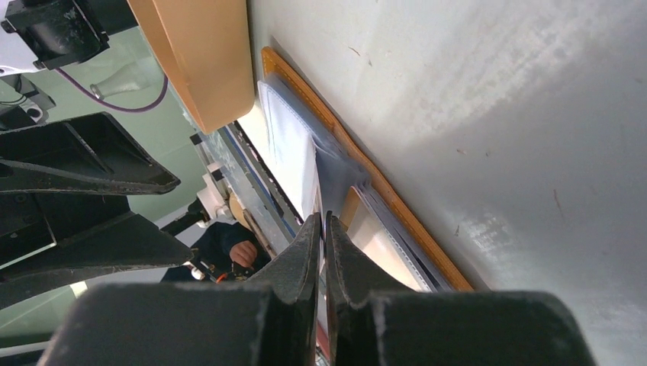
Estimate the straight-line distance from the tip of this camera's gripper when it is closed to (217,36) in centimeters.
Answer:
10.2

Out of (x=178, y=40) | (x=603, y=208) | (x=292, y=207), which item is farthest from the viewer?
(x=292, y=207)

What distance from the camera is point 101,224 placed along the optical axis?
9.14 inches

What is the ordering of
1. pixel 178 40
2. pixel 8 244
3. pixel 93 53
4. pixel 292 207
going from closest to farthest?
pixel 178 40 < pixel 8 244 < pixel 292 207 < pixel 93 53

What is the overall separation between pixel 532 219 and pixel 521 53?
4.1cm

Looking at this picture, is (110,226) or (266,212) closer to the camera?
(110,226)

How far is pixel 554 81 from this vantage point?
60 millimetres

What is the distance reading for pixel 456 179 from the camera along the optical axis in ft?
0.322

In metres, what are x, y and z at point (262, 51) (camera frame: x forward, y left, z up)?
(0.169, 0.033, 0.068)

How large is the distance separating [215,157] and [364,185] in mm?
720

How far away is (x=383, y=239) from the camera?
0.151 metres

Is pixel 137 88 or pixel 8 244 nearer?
pixel 8 244

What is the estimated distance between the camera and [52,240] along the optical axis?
0.218 meters

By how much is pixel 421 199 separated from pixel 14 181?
196mm

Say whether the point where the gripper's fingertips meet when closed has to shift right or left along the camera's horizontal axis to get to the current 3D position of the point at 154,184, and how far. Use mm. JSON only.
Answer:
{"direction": "left", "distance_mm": 92}

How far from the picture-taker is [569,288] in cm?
8.2

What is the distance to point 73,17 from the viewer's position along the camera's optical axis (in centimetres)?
40.7

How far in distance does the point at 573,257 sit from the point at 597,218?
14 millimetres

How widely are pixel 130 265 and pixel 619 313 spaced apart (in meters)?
0.230

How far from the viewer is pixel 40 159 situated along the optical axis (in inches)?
7.29

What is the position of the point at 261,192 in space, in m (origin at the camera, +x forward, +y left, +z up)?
(0.429, 0.085, -0.012)

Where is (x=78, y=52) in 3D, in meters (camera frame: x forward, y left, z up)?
(0.423, 0.322, 0.171)

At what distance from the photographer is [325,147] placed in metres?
0.144

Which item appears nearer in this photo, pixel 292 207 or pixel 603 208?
pixel 603 208

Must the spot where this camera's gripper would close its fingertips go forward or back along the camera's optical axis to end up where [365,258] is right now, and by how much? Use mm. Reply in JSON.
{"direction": "back", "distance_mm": 55}

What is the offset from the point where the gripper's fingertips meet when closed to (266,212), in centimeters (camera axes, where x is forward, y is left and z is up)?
(33.9, 8.7, -2.6)

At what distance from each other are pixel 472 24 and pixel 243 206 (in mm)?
774
